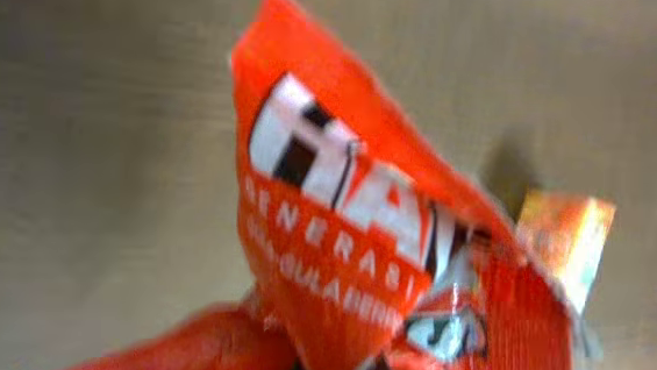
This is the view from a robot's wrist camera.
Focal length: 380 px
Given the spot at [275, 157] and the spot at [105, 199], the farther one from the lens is the spot at [105, 199].
